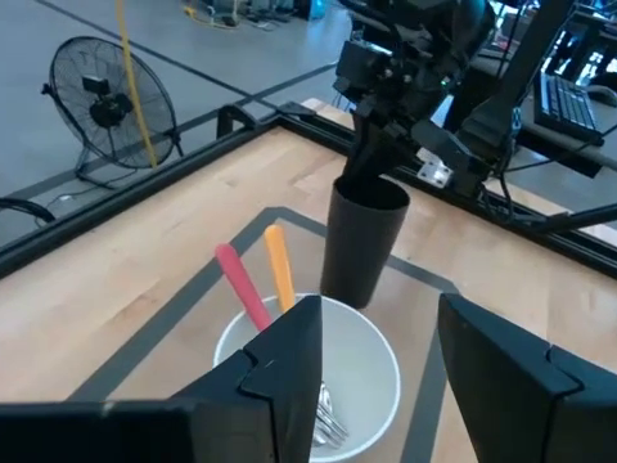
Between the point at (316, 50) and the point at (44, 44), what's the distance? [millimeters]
About 2318 mm.
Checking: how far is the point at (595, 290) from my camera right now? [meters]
About 0.602 m.
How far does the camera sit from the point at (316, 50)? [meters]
About 4.196 m.
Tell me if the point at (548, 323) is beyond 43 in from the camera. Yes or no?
No.
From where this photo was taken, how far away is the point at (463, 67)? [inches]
About 14.6 in.
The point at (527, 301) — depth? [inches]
About 21.7 in.
